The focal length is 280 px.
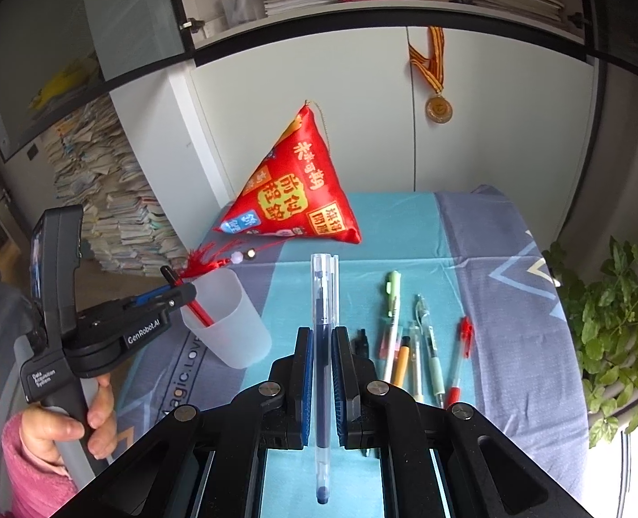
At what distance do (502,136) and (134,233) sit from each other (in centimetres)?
141.3

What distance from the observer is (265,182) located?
1.179 ft

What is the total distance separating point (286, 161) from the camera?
352 mm

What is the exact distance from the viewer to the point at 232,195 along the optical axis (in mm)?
805

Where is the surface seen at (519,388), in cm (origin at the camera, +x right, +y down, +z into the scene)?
(21.2, 13.7, 21.1)

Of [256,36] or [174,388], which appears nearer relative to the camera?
[174,388]

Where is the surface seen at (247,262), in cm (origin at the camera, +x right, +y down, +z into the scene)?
(-11.2, 0.5, 42.3)

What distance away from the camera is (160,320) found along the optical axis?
158 millimetres

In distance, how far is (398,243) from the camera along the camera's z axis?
39.3 cm

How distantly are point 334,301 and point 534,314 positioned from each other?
303mm

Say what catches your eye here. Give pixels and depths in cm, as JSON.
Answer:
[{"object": "blue pen", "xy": [322, 316], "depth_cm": 12.2}, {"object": "translucent cup", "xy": [230, 320], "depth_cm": 23.7}]

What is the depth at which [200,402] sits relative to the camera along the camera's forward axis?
0.27m

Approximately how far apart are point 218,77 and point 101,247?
1260mm

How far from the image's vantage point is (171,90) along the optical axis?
50.7 cm

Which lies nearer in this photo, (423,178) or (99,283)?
(423,178)

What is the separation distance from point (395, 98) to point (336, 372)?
2.030 ft

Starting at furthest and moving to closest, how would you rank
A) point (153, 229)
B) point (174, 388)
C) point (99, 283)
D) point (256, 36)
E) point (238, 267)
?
point (99, 283) > point (153, 229) > point (256, 36) > point (238, 267) > point (174, 388)

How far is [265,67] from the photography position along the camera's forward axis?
1.694ft
